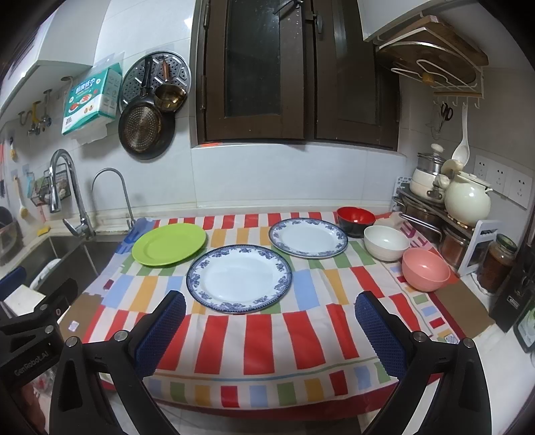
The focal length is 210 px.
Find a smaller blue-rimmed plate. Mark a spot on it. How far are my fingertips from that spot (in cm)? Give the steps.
Where the fingertips would meet: pixel (272, 287), depth ≈ 12.9 cm
Smaller blue-rimmed plate: pixel (308, 237), depth ≈ 57.4 cm
Ahead = object depth - fingertip depth = 57.4 - 12.9 = 44.5 cm
Right of the fingertips ≈ 10.4 cm
Down from the fingertips ≈ -1.6 cm
Total distance = sqrt(ahead^2 + right^2 + down^2) = sqrt(44.5^2 + 10.4^2 + (-1.6)^2) = 45.7 cm
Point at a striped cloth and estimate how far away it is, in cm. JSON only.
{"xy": [267, 321], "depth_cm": 32.4}
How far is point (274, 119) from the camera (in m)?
0.553
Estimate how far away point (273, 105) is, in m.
0.551
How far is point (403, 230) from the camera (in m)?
0.609
